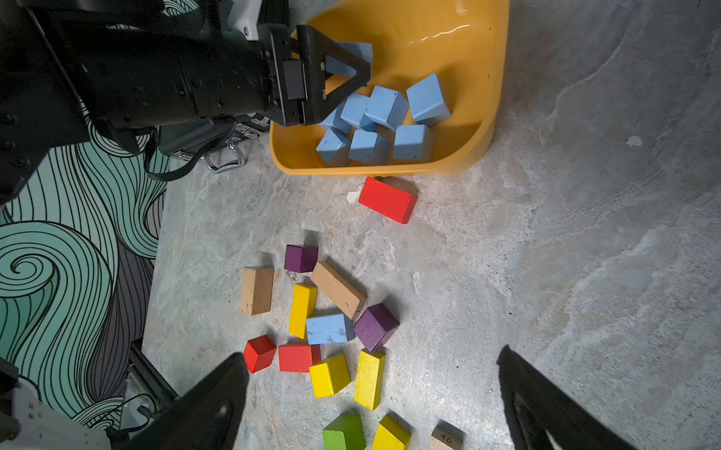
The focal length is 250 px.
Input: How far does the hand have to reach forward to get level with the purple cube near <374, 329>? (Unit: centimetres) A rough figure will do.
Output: About 11 centimetres.
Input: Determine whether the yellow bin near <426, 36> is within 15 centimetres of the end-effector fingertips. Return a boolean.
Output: false
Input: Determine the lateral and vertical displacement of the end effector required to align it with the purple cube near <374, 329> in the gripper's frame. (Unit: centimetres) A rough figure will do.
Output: Move the gripper 1 centimetre right and 11 centimetres down.
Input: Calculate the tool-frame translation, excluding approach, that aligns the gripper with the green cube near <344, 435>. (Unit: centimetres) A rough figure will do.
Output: In the gripper's frame, pointing the fingers straight at the green cube near <344, 435> calls for a shift of 2 centimetres left and 21 centimetres down.
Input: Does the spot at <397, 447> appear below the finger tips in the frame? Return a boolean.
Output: True.
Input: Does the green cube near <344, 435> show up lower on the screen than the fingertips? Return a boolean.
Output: True.
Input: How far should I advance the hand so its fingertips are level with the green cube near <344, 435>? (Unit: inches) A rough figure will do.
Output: 3 inches or so.
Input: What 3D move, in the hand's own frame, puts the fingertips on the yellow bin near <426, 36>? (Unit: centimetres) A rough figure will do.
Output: The hand-frame displacement from the fingertips to the yellow bin near <426, 36> is 6 centimetres right, 13 centimetres up and 26 centimetres forward.
